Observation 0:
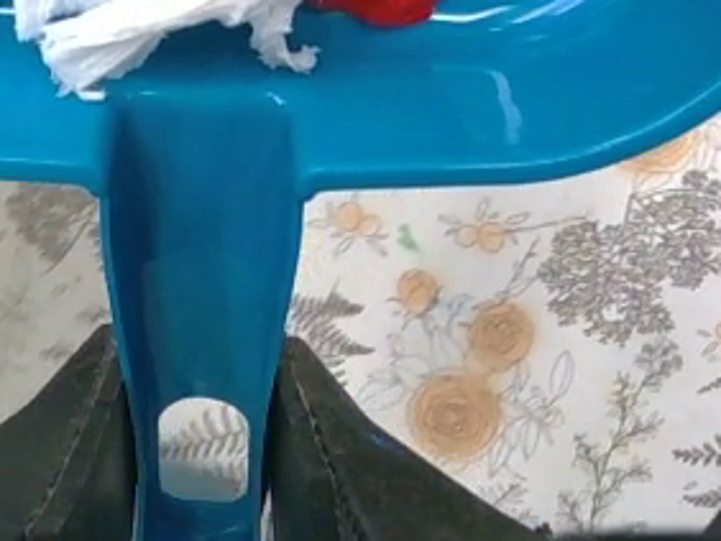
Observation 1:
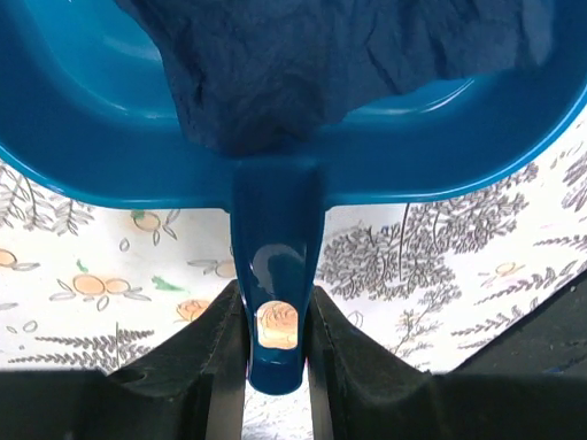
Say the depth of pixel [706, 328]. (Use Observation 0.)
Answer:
0.439m
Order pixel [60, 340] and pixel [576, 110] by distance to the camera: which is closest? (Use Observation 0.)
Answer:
pixel [576, 110]
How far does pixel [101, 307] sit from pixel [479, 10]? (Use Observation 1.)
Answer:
0.157m
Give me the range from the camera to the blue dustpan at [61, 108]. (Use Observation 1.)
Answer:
0.098m
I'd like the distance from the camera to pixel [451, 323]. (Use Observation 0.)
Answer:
0.445m
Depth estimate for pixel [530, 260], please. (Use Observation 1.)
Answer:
0.180m
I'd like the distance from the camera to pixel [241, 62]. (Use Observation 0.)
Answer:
0.105m
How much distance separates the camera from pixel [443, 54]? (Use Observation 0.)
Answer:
0.112m
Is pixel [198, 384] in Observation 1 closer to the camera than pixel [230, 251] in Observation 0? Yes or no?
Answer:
yes
